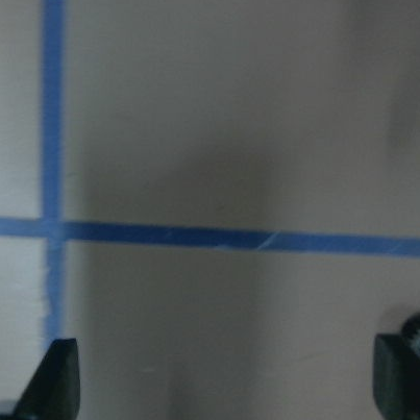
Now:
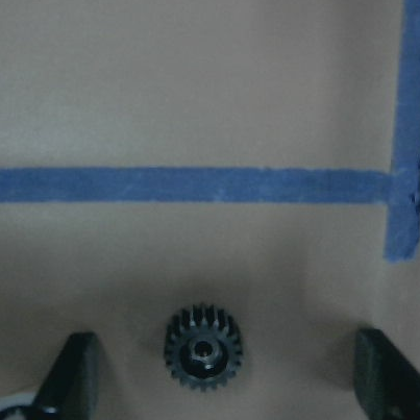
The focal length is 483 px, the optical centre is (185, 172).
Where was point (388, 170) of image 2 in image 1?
out of view
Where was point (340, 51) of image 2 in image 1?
out of view
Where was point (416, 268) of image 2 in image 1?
out of view
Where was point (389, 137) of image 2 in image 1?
out of view
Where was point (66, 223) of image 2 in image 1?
[357, 265]
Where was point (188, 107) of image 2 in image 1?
out of view
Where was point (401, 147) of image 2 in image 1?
out of view
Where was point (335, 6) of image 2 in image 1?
out of view
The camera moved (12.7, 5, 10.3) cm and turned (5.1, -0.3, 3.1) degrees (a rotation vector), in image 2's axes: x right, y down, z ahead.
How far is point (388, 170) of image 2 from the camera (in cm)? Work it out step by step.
In image 1: out of view, so can't triangulate
Depth ≈ 13.6 cm
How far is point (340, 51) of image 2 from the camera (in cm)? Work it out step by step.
In image 1: out of view, so can't triangulate
Depth ≈ 13.1 cm
